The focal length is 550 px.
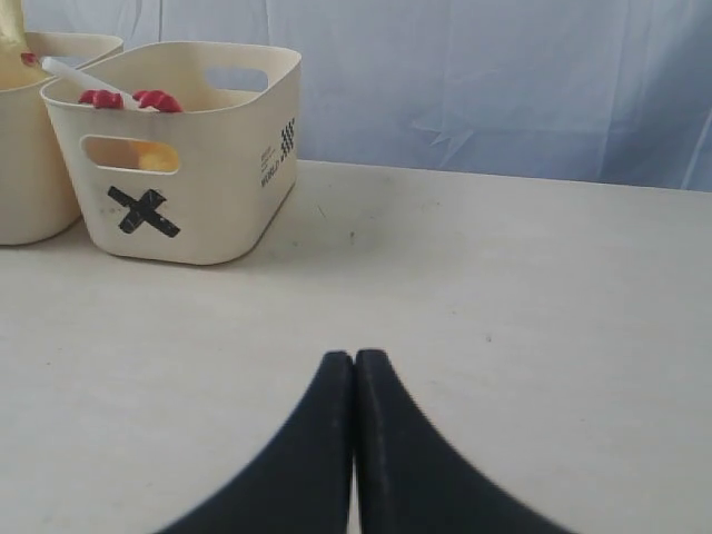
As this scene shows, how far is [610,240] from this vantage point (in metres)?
0.547

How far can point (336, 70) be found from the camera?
771 millimetres

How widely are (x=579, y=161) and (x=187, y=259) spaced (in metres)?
0.539

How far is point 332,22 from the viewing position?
741 millimetres

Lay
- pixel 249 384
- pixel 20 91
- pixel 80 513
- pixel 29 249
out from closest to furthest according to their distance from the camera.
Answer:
pixel 80 513, pixel 249 384, pixel 20 91, pixel 29 249

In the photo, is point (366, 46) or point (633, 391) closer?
point (633, 391)

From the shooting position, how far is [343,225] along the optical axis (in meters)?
0.561

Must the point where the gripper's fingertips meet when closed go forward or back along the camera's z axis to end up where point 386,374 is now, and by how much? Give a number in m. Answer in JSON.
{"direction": "back", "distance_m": 0.017}

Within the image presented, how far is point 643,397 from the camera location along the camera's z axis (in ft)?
1.215

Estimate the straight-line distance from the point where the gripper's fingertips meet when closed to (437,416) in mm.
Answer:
251

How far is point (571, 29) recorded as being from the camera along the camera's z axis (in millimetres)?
672

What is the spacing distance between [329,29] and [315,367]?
522 mm

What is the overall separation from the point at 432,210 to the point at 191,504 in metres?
0.386

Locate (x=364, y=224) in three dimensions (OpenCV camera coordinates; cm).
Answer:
(1.0, -2.0, 56.4)

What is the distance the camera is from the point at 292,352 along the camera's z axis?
0.399 metres

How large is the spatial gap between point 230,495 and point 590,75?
0.738m

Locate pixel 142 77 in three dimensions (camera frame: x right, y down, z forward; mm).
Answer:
(-222, -175, 580)

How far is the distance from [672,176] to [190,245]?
2.042ft

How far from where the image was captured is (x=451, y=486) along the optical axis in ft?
0.223

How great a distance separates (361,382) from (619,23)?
70.1 centimetres

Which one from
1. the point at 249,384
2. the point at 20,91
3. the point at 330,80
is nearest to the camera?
the point at 249,384

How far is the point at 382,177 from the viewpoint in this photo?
664 mm

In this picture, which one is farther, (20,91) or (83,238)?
(83,238)

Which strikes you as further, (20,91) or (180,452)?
(20,91)

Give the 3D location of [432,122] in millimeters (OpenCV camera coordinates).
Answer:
(110, -170, 772)

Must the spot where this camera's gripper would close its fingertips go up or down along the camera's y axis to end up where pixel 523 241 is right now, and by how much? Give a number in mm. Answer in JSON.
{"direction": "up", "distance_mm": 34}

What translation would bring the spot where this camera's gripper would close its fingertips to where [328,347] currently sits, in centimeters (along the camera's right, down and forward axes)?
(-1.8, 4.5, 28.3)
